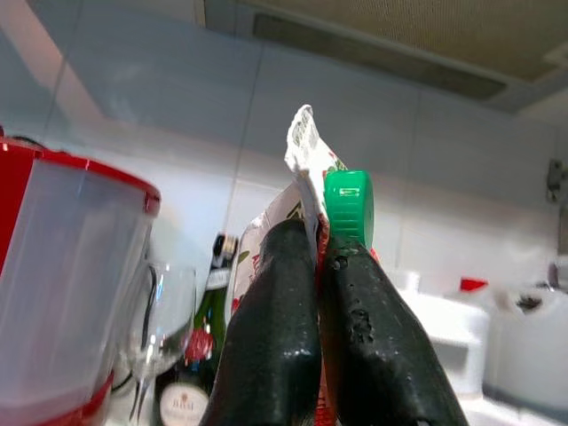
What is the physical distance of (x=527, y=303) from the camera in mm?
437

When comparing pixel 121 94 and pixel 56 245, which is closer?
pixel 56 245

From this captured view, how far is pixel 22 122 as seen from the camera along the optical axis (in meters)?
0.531

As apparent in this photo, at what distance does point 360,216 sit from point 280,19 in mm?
525

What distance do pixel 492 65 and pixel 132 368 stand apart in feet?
2.155

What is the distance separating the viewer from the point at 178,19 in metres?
0.582

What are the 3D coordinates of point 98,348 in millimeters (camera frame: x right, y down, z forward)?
(-179, 138, 346)

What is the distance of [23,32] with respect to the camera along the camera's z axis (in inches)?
21.49

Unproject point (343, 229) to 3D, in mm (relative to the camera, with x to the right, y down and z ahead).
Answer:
(16, 6, 95)

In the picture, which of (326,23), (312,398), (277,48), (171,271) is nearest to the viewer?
(312,398)

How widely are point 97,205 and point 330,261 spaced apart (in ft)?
0.991

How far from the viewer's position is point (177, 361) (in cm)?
38.4

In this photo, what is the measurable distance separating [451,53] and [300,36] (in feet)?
0.780

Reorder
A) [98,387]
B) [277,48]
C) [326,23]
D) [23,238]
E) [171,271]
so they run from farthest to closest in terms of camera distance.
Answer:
1. [277,48]
2. [326,23]
3. [171,271]
4. [98,387]
5. [23,238]

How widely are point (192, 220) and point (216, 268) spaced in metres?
0.126

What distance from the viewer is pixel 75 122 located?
54.3 cm

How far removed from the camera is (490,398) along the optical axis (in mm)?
406

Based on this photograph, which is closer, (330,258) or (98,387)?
(330,258)

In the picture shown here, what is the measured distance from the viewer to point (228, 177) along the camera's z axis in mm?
565

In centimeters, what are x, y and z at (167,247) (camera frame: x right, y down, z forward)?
(-17.0, 6.0, 52.9)

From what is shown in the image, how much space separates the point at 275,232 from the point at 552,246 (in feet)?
2.577

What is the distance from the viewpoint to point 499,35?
49.4 cm

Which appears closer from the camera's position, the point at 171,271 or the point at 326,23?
the point at 171,271
